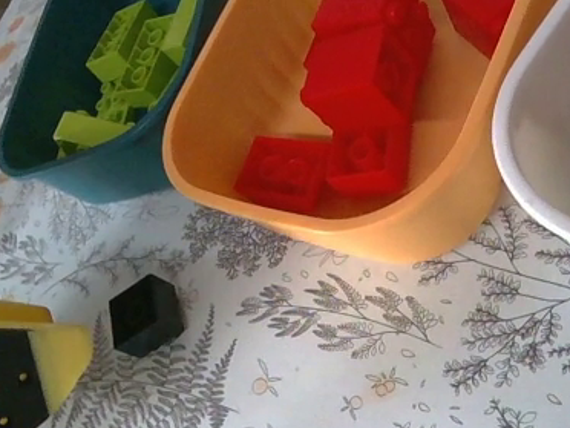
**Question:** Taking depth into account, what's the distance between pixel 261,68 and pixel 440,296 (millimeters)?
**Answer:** 162

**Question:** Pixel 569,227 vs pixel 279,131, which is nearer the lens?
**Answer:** pixel 569,227

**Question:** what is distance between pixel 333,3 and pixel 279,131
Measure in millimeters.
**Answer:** 82

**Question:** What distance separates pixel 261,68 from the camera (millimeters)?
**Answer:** 334

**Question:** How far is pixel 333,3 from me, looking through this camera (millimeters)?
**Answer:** 283

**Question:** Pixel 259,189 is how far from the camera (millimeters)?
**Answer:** 306

